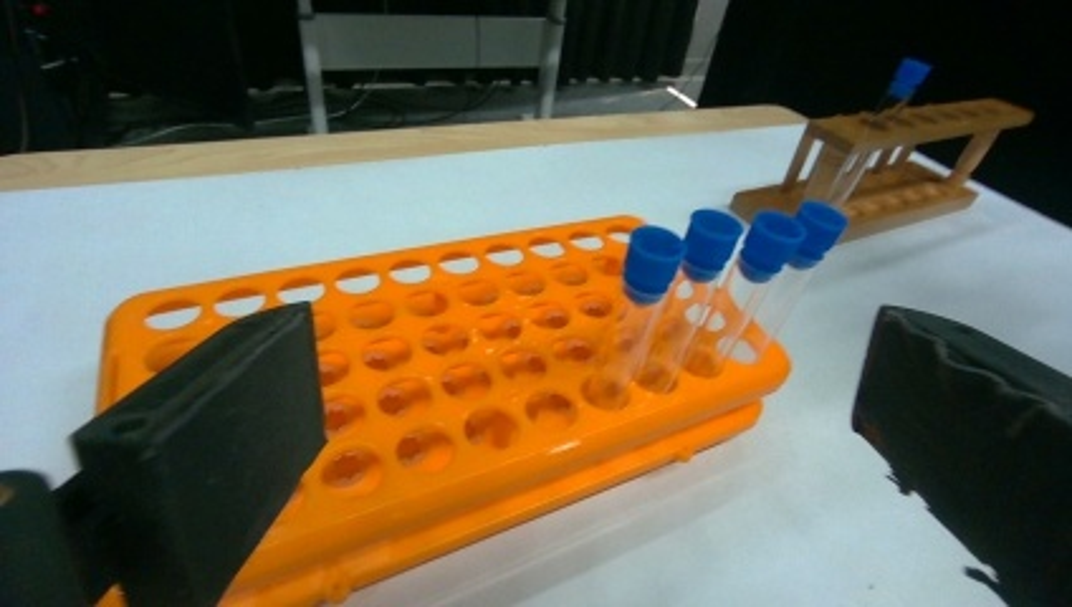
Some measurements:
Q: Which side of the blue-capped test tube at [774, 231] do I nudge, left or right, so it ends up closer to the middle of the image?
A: right
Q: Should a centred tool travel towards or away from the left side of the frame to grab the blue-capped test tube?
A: away from
